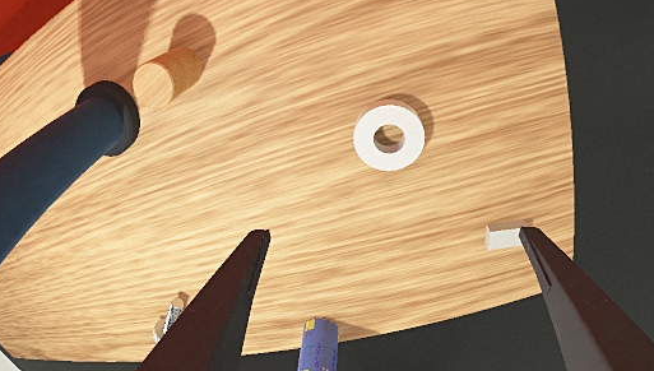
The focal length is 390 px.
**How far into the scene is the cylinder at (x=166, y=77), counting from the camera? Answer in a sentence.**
The depth at the cylinder at (x=166, y=77) is 0.313 m.

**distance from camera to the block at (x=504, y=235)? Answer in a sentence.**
From the viewpoint of this photo, the block at (x=504, y=235) is 0.428 m away.

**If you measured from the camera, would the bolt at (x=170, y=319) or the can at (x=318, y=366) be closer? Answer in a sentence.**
Of the bolt at (x=170, y=319) and the can at (x=318, y=366), the one in front from the camera's view is the can.

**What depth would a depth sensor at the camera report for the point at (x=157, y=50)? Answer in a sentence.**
The point at (x=157, y=50) lies at roughly 0.369 m from the camera.

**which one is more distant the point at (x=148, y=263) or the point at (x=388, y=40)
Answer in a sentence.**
In terms of distance to the camera, between the point at (x=148, y=263) and the point at (x=388, y=40) the larger belongs to the point at (x=148, y=263).

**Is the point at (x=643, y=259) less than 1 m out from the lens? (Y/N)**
N

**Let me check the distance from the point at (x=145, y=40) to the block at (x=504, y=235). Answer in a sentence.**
The distance from the point at (x=145, y=40) to the block at (x=504, y=235) is 0.466 m.

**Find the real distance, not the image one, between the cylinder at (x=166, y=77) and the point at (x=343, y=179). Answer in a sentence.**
The distance of the cylinder at (x=166, y=77) from the point at (x=343, y=179) is about 0.216 m.

